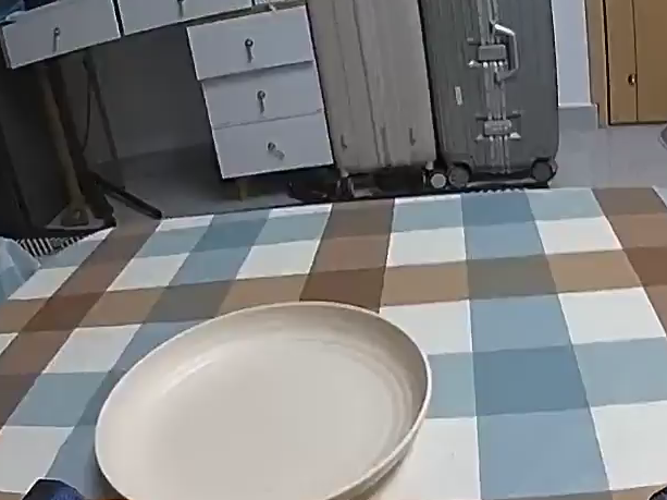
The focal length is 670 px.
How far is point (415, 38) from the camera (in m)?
1.69
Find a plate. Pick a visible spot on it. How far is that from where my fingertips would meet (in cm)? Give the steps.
Where the fingertips would meet: at (370, 493), depth ≈ 12.9 cm
Plate: at (264, 416), depth ≈ 39.5 cm
Ahead = object depth - fingertip depth = 39.5 - 12.9 = 26.6 cm
Right of the fingertips ≈ -6.1 cm
Down from the fingertips ≈ 2.8 cm
Straight-line distance = sqrt(ahead^2 + right^2 + down^2) = sqrt(26.6^2 + (-6.1)^2 + 2.8^2) = 27.4 cm
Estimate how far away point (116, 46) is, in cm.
214.5
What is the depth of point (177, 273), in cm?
59.8
